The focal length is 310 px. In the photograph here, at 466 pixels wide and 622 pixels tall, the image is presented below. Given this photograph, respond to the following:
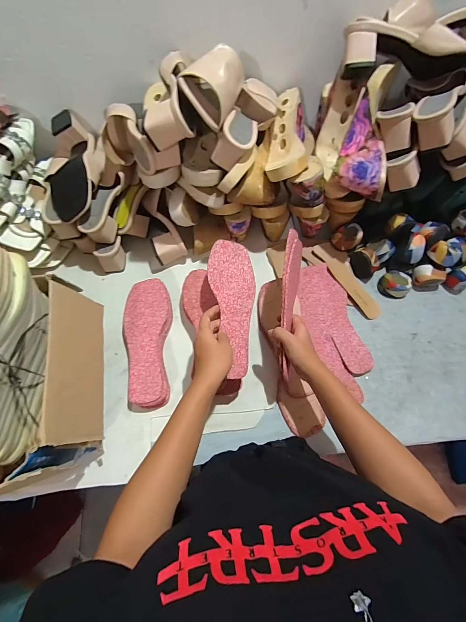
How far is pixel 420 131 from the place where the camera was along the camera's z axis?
0.497 metres

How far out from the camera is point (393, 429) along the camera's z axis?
1.816ft

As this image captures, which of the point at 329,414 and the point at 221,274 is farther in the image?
the point at 221,274

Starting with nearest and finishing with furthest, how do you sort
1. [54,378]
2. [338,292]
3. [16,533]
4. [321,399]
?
1. [54,378]
2. [321,399]
3. [338,292]
4. [16,533]

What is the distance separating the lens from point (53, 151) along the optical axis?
678mm

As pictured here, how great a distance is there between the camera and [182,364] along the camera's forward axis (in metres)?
0.600

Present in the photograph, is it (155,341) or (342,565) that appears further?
(155,341)

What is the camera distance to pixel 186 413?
0.393 meters

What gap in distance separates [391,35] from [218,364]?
578mm

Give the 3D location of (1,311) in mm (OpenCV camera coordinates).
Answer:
(-264, 0, 348)

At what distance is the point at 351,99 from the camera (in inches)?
21.82

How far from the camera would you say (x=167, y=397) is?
55.3 cm

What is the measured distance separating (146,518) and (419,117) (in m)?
0.662

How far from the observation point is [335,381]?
0.446m

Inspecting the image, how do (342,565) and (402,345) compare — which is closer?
(342,565)

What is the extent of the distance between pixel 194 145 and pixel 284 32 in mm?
252

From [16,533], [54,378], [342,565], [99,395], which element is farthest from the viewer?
[16,533]

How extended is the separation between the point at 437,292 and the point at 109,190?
2.378 ft

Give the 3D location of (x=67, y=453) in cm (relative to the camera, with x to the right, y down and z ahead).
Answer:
(-23.7, 20.5, 43.9)

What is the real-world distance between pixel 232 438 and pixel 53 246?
0.539 metres

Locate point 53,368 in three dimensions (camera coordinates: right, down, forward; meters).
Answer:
(-0.241, 0.078, 0.412)

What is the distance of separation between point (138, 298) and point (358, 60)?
0.560 meters

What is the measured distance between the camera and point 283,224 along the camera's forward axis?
2.090ft
